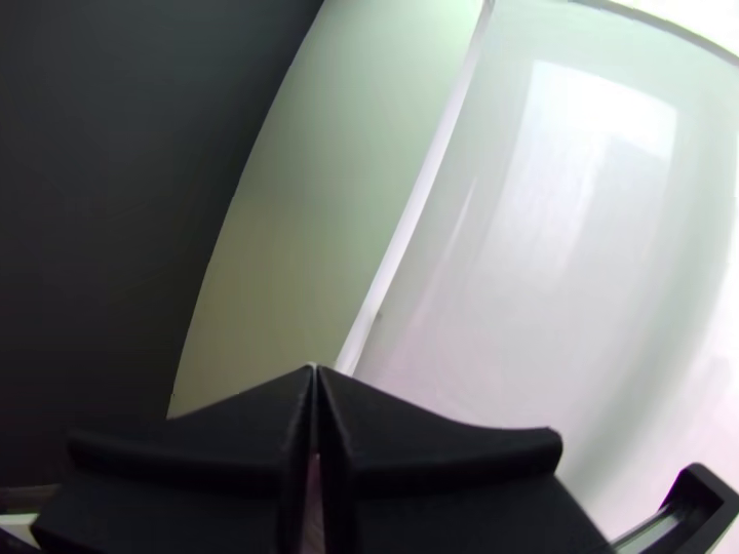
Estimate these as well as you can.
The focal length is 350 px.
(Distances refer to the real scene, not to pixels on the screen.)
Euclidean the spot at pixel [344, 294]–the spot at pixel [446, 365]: 25.8 centimetres
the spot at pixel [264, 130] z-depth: 92.9 centimetres
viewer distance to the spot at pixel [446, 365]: 61.0 centimetres
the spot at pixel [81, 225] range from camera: 61.5 centimetres
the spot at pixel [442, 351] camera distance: 61.7 centimetres
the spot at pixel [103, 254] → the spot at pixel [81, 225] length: 10.2 centimetres
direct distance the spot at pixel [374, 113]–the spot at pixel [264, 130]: 37.2 centimetres
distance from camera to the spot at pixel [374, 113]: 73.5 centimetres
